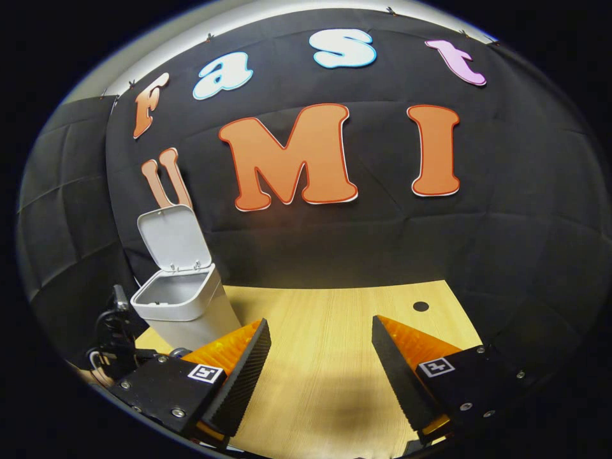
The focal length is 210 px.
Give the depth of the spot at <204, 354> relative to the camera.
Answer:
Approximately 8.2 centimetres.
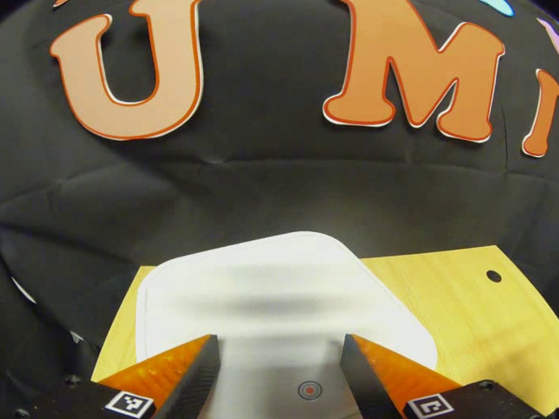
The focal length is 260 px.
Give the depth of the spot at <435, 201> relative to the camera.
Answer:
Approximately 51.0 centimetres.
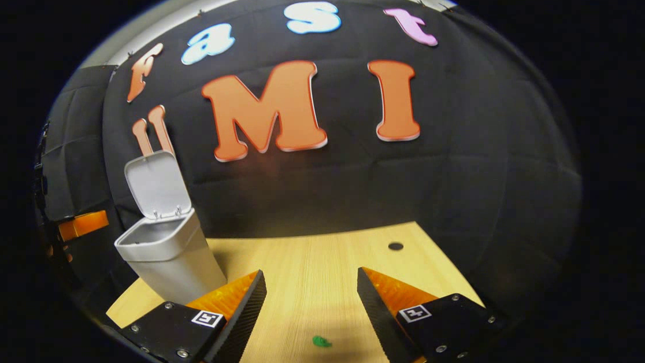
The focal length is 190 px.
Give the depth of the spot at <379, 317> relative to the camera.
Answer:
Approximately 7.9 centimetres.
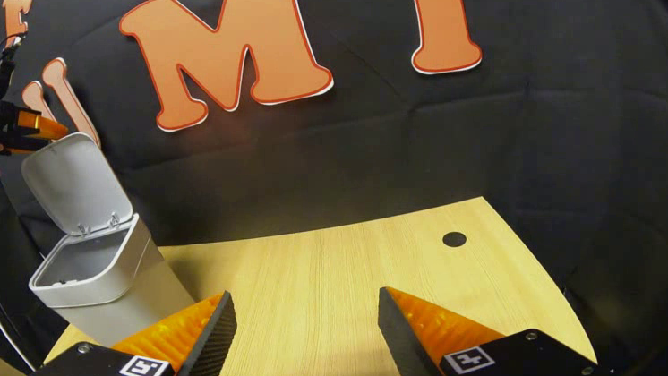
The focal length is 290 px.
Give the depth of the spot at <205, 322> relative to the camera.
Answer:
Approximately 10.7 centimetres.
